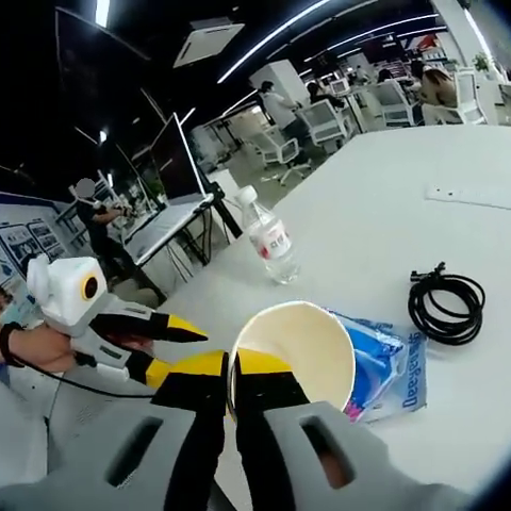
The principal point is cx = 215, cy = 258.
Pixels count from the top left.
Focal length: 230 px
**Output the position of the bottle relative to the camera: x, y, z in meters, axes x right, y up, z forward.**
(0.068, 0.015, 0.330)

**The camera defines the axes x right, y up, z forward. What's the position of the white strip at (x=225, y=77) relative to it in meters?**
(0.020, 3.820, 3.935)

